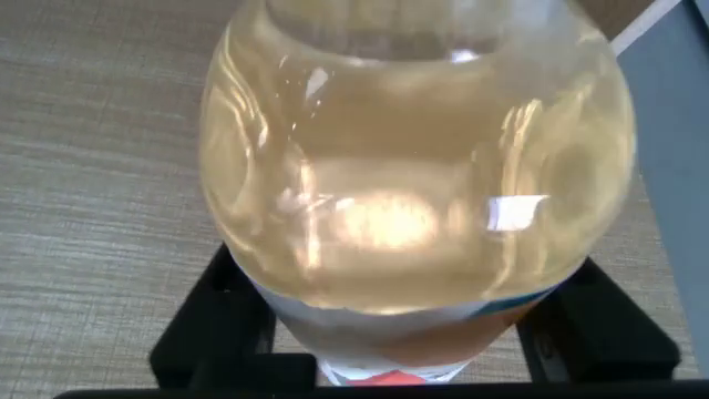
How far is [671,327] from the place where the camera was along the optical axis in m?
0.211
